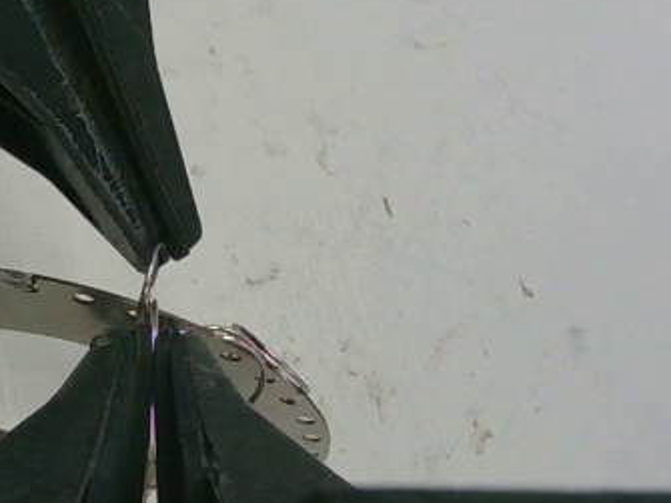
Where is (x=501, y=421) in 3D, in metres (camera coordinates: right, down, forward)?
(0.080, 0.085, 0.457)

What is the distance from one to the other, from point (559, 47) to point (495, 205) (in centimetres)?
16.2

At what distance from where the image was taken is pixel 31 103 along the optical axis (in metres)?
0.133

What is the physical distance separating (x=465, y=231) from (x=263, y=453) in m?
0.419

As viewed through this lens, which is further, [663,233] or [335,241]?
[663,233]

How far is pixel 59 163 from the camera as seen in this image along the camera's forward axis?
0.514 ft

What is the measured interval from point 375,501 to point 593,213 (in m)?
0.553

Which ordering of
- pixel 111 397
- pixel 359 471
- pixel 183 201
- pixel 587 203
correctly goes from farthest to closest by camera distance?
pixel 587 203 → pixel 359 471 → pixel 183 201 → pixel 111 397

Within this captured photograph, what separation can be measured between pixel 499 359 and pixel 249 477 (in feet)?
1.322

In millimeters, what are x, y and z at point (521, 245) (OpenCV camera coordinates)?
(102, -4, 519)

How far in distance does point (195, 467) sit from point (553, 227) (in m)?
0.474

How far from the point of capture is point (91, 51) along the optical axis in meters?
0.137

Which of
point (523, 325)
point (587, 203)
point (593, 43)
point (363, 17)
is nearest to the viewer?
point (523, 325)

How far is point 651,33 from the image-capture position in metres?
0.691

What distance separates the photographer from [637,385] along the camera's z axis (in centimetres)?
52.1

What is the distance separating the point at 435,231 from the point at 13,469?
0.417 m

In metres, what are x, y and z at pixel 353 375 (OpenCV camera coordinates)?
(0.007, 0.058, 0.420)

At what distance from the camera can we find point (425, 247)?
479 mm

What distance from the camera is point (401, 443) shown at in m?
0.419

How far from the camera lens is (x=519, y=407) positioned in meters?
0.467

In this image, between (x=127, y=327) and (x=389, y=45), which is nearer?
(x=127, y=327)

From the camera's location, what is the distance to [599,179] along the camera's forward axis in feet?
1.916

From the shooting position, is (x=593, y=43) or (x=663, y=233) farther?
(x=593, y=43)
